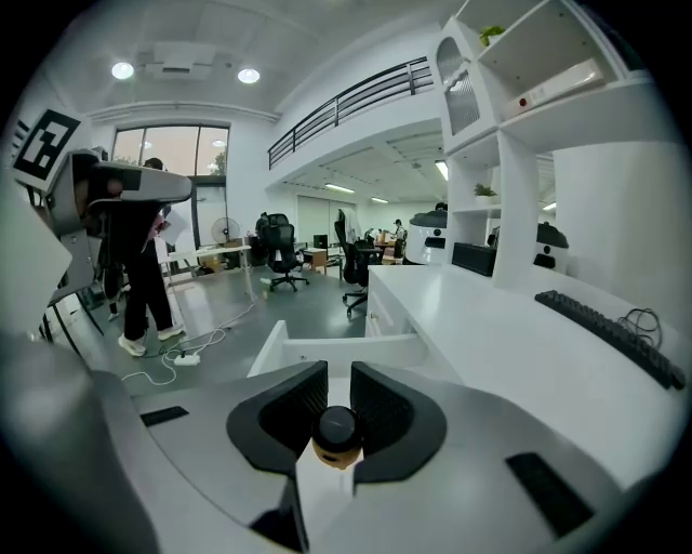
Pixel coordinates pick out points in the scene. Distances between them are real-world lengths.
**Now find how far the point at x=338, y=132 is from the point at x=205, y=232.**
4.22 m

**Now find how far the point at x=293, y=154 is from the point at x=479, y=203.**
4.26 m

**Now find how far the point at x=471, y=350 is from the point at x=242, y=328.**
1.84 m

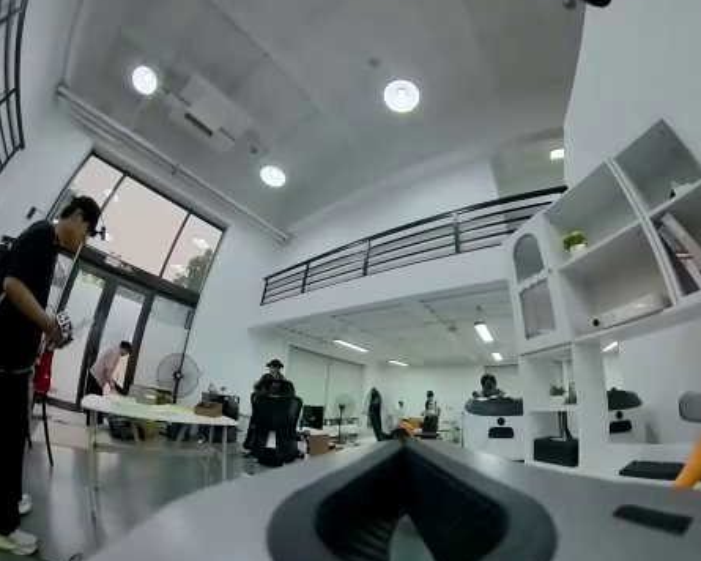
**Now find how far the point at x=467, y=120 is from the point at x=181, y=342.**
6.60 m

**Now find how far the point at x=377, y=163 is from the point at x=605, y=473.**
5.50 m

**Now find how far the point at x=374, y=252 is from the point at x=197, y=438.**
4.45 m

